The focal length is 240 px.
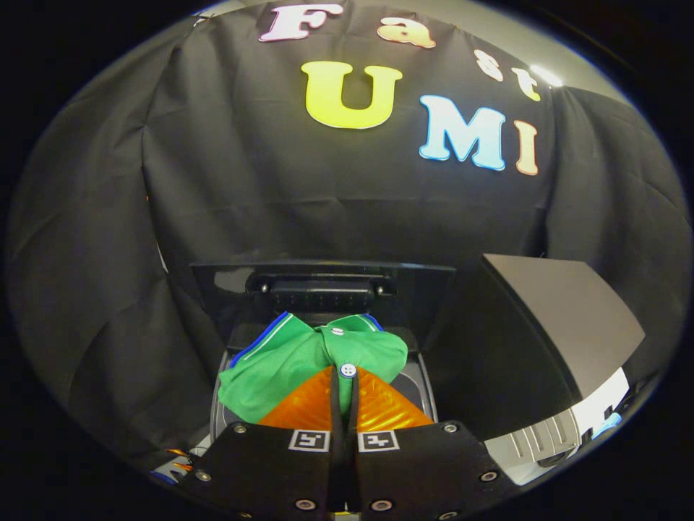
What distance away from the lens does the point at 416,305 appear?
0.347m

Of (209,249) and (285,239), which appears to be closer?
(209,249)

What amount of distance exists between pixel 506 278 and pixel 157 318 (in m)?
0.826

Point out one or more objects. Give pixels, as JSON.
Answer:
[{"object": "green shirt", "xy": [288, 362]}, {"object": "grey slanted box-like appliance", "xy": [562, 318]}]

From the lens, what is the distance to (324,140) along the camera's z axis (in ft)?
2.154

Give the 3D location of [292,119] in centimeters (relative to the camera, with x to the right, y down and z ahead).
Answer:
(-16.9, -50.0, 59.6)

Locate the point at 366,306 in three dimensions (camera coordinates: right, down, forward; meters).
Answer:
(0.028, 0.075, 0.330)

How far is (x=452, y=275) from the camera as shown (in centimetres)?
32.0

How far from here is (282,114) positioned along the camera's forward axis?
576mm

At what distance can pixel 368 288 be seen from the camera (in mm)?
315

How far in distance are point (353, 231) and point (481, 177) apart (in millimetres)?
571

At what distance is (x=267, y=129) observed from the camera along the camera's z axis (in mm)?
586

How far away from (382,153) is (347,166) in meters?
0.131

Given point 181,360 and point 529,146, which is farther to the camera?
point 529,146

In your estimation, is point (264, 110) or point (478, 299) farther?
point (264, 110)

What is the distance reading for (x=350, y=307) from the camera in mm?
333

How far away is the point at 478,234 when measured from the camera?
2.921ft

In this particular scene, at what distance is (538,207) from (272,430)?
1316 millimetres
